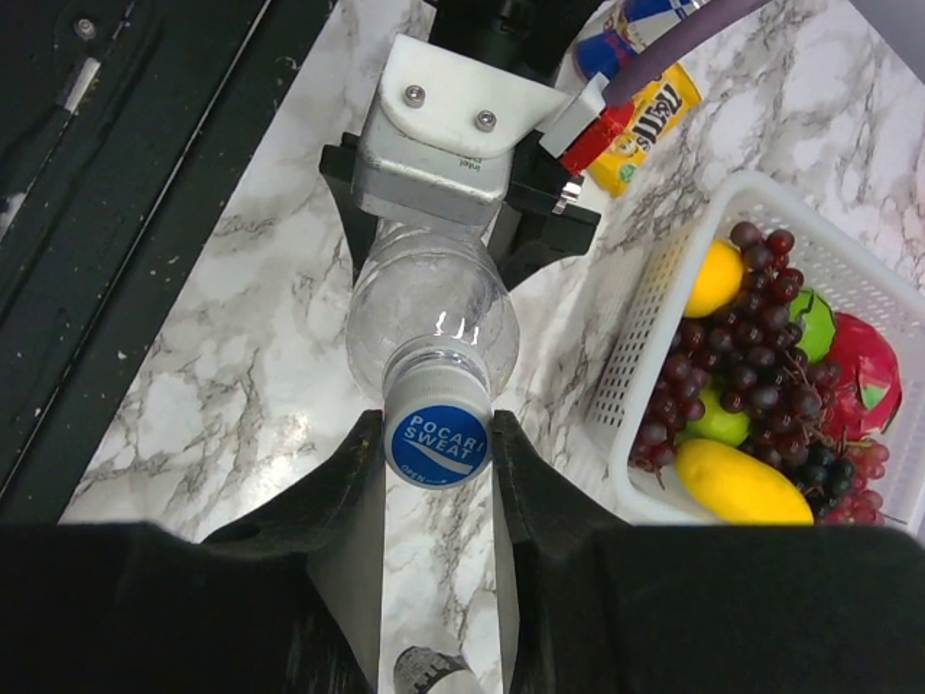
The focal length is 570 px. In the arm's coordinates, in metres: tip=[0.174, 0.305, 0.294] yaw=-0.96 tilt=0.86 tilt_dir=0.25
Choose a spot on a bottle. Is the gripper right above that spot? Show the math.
Bottle: at (431, 321)
Where the gripper would land: (443, 425)
Error right in the image ≈ 0.003 m
Error up in the image ≈ 0.027 m
Image right, in the arm's axes = (cos(yaw), sin(yaw)) = (cos(-0.96), sin(-0.96)) = (0.574, -0.819)
Image up, in the arm's axes = (-sin(yaw), cos(yaw)) = (0.819, 0.574)
Move = error right * image right + error up * image up = 0.003 * (0.574, -0.819) + 0.027 * (0.819, 0.574) = (0.024, 0.013) m
Target = tip + move = (0.174, 0.305) + (0.024, 0.013) = (0.198, 0.318) m
Length of the move = sqrt(0.024^2 + 0.013^2) = 0.027 m
Lined up (within 0.02 m)? 0.027 >= 0.02, so no
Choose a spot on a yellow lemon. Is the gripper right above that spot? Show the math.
Yellow lemon: at (720, 275)
Where the gripper would land: (443, 425)
Error right in the image ≈ 0.309 m
Error up in the image ≈ 0.054 m
Image right, in the arm's axes = (cos(yaw), sin(yaw)) = (cos(-0.96), sin(-0.96)) = (0.574, -0.819)
Image up, in the arm's axes = (-sin(yaw), cos(yaw)) = (0.819, 0.574)
Move = error right * image right + error up * image up = 0.309 * (0.574, -0.819) + 0.054 * (0.819, 0.574) = (0.222, -0.222) m
Target = tip + move = (0.174, 0.305) + (0.222, -0.222) = (0.396, 0.083) m
Length of the move = sqrt(0.222^2 + (-0.222)^2) = 0.314 m
Lined up (within 0.02 m)? 0.314 >= 0.02, so no
